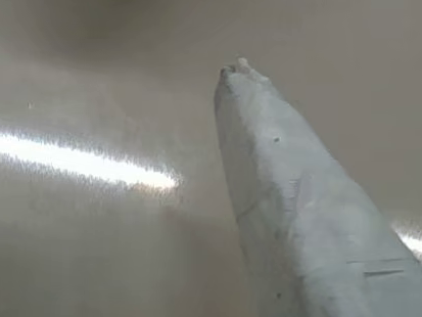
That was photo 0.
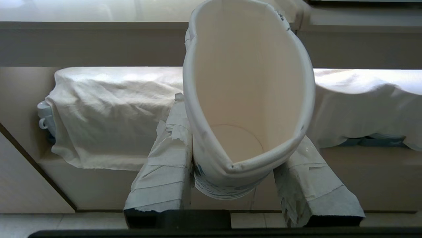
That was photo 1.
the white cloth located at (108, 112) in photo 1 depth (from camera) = 76.6 cm
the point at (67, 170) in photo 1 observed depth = 81.7 cm
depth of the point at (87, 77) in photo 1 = 80.6 cm
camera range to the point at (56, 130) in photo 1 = 77.9 cm
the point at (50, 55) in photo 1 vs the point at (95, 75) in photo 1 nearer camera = The point at (50, 55) in photo 1
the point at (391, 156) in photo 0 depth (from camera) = 18.5 cm
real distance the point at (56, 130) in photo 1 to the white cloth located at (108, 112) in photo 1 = 21.0 cm
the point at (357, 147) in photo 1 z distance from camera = 84.5 cm
